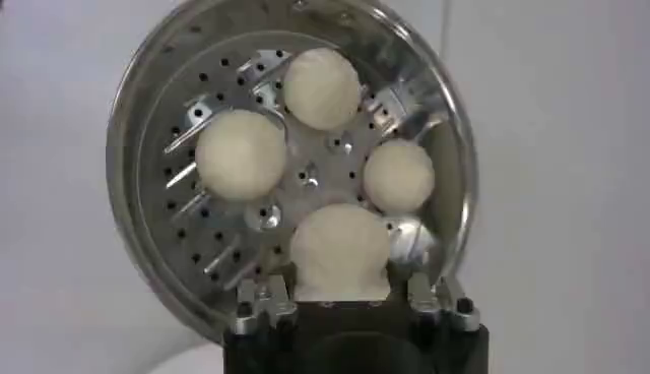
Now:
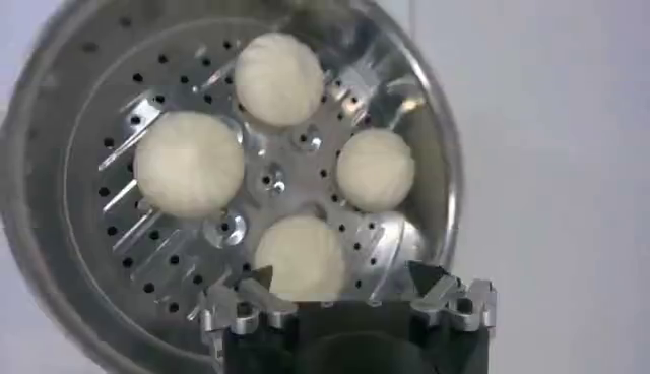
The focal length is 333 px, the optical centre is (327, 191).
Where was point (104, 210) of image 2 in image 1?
[166, 187]
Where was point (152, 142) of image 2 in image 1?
[213, 134]
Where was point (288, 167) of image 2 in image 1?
[322, 166]
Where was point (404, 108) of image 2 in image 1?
[430, 123]
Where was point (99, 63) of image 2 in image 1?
[174, 63]
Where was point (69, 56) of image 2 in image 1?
[160, 57]
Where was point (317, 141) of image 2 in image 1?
[349, 146]
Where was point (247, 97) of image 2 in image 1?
[293, 101]
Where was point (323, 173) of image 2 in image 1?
[352, 175]
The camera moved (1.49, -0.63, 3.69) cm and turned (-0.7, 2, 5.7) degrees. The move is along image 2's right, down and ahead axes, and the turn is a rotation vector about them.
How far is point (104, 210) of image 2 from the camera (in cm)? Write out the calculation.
In image 1: (166, 187)
Lens distortion: small
Corrected for the turn = (166, 187) rotated by (0.7, -2, -5.7) degrees = (152, 200)
Shift in x = 152 − 104 = 48 px
Pixels from centre = 152 − 327 = -175 px
Depth = (focal length × move right − pixels from centre × move ahead) ÷ shift = (333 × 1.49 − (-175) × 3.69) ÷ 48 = (496.17 − (-645.75)) ÷ 48 = 1141.92 ÷ 48 = 23.8 cm
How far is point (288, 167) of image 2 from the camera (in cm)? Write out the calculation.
In image 1: (322, 166)
Lens distortion: small
Corrected for the turn = (322, 166) rotated by (0.7, -2, -5.7) degrees = (308, 163)
Shift in x = 308 − 288 = 20 px
Pixels from centre = 308 − 327 = -19 px
Depth = (focal length × move right − pixels from centre × move ahead) ÷ shift = (333 × 1.49 − (-19) × 3.69) ÷ 20 = (496.17 − (-70.11)) ÷ 20 = 566.28 ÷ 20 = 28.3 cm
